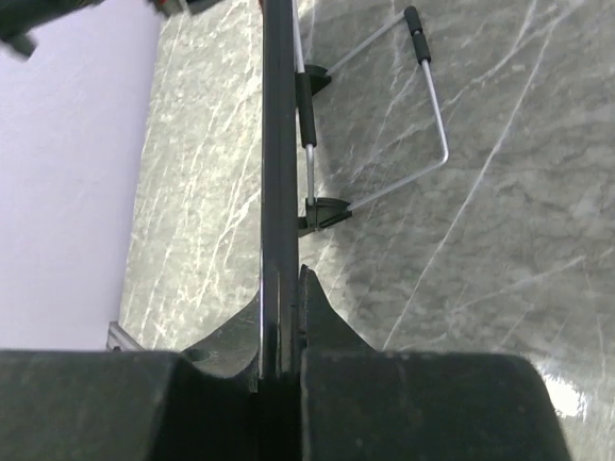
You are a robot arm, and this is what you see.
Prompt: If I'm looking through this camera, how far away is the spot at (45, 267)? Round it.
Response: 75 cm

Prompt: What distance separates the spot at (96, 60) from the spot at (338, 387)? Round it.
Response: 89 cm

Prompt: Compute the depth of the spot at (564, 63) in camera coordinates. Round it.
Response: 26 cm

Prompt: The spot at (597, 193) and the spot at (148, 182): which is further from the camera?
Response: the spot at (148, 182)

